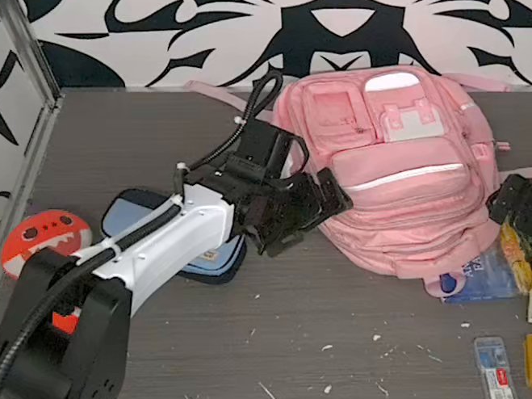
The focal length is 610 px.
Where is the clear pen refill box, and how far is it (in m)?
(496, 378), 0.857 m
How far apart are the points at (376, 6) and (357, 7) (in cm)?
3.6
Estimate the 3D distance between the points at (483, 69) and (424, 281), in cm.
51.4
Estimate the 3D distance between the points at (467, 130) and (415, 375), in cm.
45.4
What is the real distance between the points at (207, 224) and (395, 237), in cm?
41.0
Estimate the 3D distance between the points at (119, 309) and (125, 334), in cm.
3.3
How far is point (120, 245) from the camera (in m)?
0.532
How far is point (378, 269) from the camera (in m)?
0.966
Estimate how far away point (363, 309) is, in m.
0.941
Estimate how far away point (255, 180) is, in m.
0.721
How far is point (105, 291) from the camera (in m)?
0.472
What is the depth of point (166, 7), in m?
1.139
